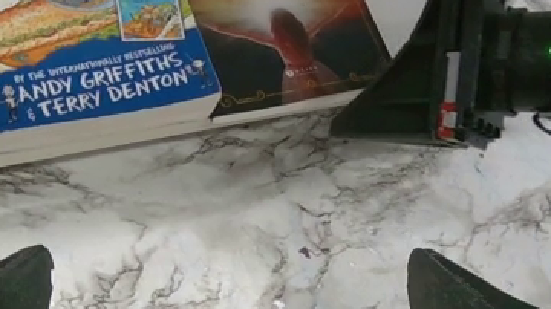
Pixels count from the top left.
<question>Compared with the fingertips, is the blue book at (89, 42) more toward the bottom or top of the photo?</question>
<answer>top</answer>
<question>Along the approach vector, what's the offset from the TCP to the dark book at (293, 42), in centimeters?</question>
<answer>26.6</answer>
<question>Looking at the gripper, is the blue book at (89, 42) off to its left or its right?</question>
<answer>left</answer>
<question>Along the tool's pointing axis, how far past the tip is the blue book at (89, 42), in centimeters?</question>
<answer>21.1</answer>
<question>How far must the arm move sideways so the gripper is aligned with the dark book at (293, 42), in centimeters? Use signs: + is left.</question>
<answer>-3.3</answer>
